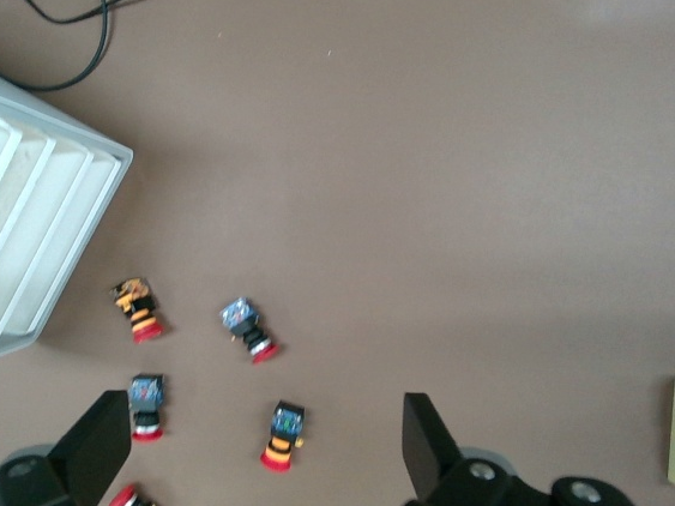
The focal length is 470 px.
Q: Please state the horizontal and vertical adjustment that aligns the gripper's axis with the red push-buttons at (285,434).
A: Move the gripper 1 mm to the left and 199 mm down.
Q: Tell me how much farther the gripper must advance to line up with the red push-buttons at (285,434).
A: 374 mm or so.
